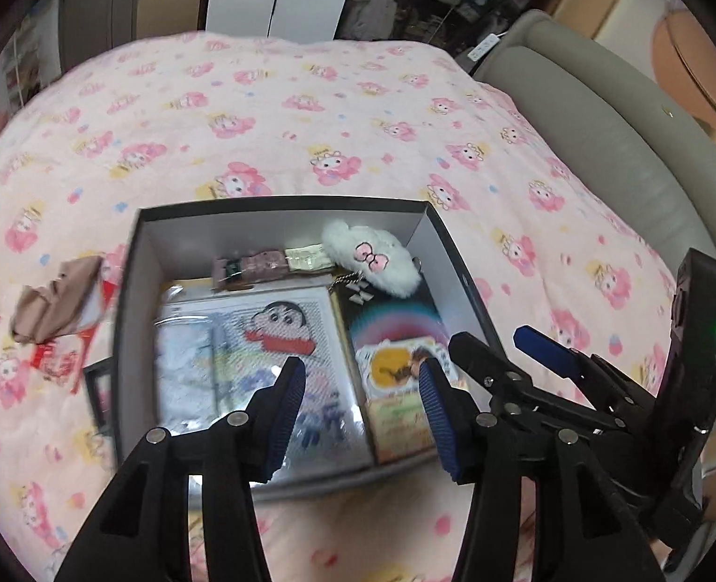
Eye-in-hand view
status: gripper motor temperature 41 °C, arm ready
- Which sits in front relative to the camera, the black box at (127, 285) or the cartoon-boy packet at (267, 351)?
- The black box.
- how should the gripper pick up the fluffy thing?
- pinch it gently around its soft middle and lift slowly so the chain doesn't snag on anything.
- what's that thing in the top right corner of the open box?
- it's a fluffy white plush charm with a pink bow on it.
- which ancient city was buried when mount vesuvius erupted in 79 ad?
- pompeii
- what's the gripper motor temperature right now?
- the gripper motor is at 41 °C.
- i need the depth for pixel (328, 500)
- 7.8 in.
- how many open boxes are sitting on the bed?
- just one
